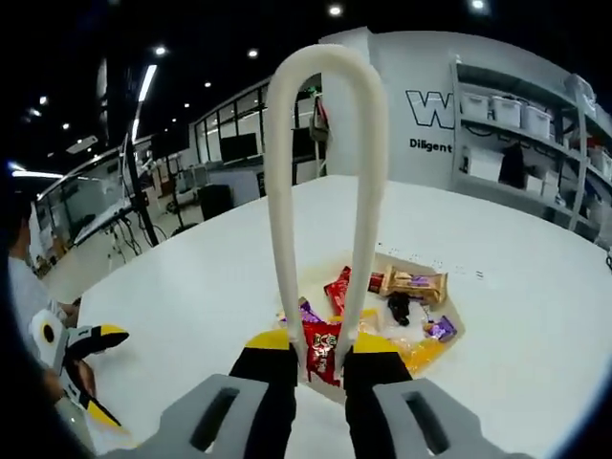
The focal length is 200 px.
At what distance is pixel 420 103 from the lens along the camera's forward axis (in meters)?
1.748

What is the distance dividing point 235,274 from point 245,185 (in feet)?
6.678

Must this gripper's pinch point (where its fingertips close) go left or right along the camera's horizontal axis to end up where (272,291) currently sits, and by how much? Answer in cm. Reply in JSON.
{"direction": "left", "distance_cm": 7.8}

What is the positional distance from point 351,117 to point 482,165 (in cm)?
157.0

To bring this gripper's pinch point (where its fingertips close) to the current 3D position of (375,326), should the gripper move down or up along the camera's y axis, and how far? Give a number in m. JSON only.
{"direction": "down", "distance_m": 0.033}

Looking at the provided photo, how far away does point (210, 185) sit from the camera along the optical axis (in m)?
2.394

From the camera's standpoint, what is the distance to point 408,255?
0.340 meters

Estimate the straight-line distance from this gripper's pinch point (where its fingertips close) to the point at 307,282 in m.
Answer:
0.151

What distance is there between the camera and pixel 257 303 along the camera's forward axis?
0.265 metres

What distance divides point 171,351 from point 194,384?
0.066 meters

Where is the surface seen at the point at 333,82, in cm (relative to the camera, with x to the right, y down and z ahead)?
(20.1, -196.8, 197.5)

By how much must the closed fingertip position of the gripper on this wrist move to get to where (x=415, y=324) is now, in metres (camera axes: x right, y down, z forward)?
(0.094, 0.037, 0.057)

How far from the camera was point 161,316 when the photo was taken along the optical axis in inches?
9.08

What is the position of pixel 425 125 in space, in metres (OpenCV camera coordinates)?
(1.265, -1.332, 1.851)

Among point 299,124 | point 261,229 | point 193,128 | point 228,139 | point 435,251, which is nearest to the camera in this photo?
point 435,251

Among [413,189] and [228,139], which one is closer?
[413,189]

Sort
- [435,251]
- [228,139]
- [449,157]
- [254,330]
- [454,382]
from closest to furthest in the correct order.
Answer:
1. [454,382]
2. [254,330]
3. [435,251]
4. [449,157]
5. [228,139]

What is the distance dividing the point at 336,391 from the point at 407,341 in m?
0.085

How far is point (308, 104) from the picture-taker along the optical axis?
3033 mm

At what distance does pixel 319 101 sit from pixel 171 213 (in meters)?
3.472

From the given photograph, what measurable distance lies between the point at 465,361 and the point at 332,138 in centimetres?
262.5

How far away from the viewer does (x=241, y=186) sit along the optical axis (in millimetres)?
2172

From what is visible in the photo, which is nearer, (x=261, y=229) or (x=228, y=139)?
(x=261, y=229)

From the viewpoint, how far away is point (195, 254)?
0.395m

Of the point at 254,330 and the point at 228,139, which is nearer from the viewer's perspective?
the point at 254,330

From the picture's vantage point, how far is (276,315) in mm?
243

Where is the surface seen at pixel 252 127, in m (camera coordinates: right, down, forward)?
(-1.434, -2.489, 3.852)
